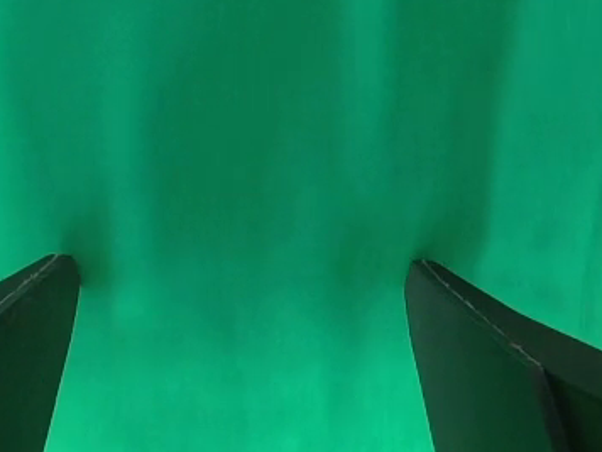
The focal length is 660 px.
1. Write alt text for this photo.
Two dark gripper fingers in front of a blurry green backdrop.
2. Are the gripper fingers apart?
Yes, there is a wide gap between them.
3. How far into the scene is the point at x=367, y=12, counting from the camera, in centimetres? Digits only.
13.0
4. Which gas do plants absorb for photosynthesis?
Carbon dioxide
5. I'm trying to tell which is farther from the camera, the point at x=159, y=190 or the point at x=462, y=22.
point at x=159, y=190
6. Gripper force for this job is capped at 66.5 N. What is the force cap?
66.5 N
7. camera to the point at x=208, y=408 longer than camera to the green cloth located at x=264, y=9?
Yes
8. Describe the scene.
A bright green, softly rippled surface that looks like fabric fills the view, slightly out of focus. Two dark gripper fingers reach in from the lower left and lower right corners. No other distinct objects are visible.
